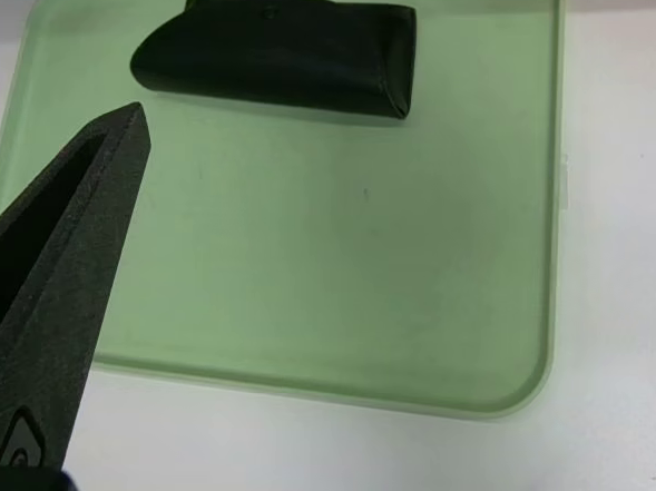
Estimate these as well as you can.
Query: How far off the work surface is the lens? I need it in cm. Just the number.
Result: 39.1
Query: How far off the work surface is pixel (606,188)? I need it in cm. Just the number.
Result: 0.0
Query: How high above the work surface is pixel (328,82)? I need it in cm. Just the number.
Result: 3.9
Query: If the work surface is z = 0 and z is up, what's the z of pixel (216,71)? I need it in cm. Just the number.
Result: 3.6
